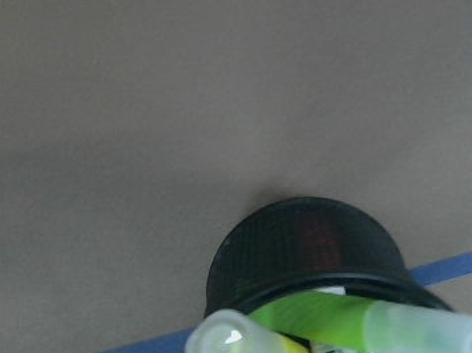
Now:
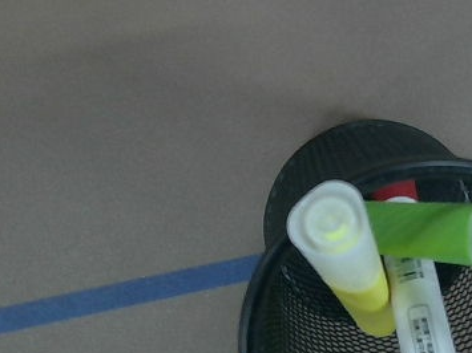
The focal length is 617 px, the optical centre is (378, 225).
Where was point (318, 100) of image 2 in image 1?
[249, 182]
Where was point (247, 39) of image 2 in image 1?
[179, 132]
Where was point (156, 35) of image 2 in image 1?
[93, 134]
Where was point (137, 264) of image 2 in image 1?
[90, 341]
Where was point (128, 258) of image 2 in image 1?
[81, 336]
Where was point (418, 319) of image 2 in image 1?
out of view
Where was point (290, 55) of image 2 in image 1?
[220, 144]
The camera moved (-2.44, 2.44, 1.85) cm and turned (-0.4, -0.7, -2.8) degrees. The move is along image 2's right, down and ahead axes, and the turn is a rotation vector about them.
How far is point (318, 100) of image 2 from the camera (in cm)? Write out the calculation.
Match in image 1: (249, 182)
Lens distortion: small
With the camera's turn undone = (249, 182) rotated by (0.4, 0.7, 2.8) degrees = (259, 172)
Disparity in y = 172 − 100 = 72 px
Pixels from centre = 172 − 225 = -53 px
Depth = (focal length × move down − pixels from centre × move ahead) / disparity = (617 × 2.44 − (-53) × 1.85) / 72 = (1505.48 − (-98.05)) / 72 = 1603.53 / 72 = 22.3 cm
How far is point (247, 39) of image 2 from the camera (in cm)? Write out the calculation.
Match in image 1: (179, 132)
Lens distortion: small
With the camera's turn undone = (179, 132) rotated by (0.4, 0.7, 2.8) degrees = (192, 119)
Disparity in y = 119 − 39 = 80 px
Pixels from centre = 119 − 225 = -106 px
Depth = (focal length × move down − pixels from centre × move ahead) / disparity = (617 × 2.44 − (-106) × 1.85) / 80 = (1505.48 − (-196.1)) / 80 = 1701.58 / 80 = 21.3 cm
